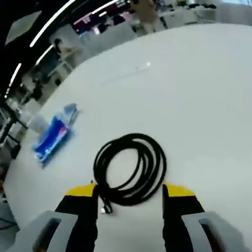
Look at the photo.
Query: Which is closer to the camera if you compare the spot at x=39, y=65 and the spot at x=71, y=163?
Result: the spot at x=71, y=163
Query: which of the spot at x=68, y=91 and the spot at x=22, y=86 does the camera see from farther away
Result: the spot at x=22, y=86
Query: If I'm looking through this camera, how far away is the spot at x=42, y=125? In cm, please.
Result: 37.2 cm
Query: Distance of the spot at x=150, y=222 from the lens? In cm, please.
Result: 11.7 cm
